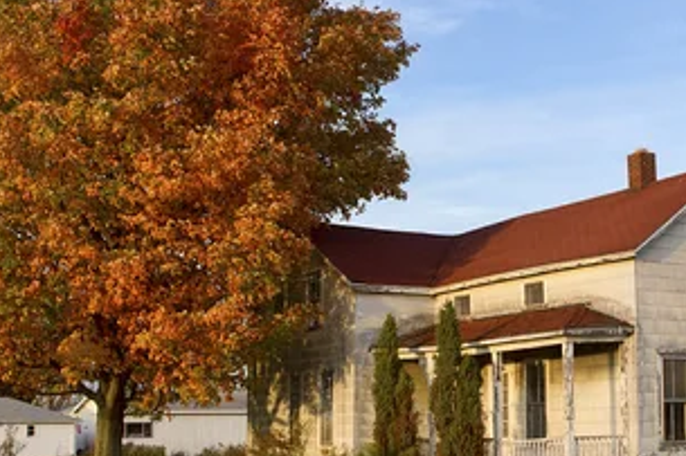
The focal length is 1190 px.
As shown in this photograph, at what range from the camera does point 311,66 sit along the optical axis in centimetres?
2699

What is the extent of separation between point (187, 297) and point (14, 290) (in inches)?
134

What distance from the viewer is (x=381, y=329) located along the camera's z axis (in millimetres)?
28585

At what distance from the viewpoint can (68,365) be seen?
25.3 m

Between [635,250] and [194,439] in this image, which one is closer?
[635,250]

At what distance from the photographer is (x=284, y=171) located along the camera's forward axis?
25.1 m

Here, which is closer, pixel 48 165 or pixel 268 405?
pixel 48 165

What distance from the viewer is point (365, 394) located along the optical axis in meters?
28.6

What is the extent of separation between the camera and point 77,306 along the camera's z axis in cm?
2566

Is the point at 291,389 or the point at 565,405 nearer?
the point at 565,405

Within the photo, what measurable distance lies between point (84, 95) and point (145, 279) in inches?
165

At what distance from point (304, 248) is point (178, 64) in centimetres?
457

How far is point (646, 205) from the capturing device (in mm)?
25892

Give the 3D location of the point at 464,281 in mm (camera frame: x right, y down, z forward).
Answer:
(2889, 1285, 28191)

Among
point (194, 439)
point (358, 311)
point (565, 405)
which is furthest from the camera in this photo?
point (194, 439)

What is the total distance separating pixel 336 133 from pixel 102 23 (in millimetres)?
6679

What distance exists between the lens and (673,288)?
80.0ft

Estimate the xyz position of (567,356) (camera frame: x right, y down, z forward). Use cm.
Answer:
(440, 251, 2303)

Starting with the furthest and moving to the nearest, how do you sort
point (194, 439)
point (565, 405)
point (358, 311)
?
point (194, 439) → point (358, 311) → point (565, 405)

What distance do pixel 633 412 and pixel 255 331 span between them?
25.7 ft

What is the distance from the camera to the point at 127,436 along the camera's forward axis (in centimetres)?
6701

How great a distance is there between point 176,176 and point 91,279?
2.72 meters

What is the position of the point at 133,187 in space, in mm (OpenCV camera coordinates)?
(-4214, -821, 24575)
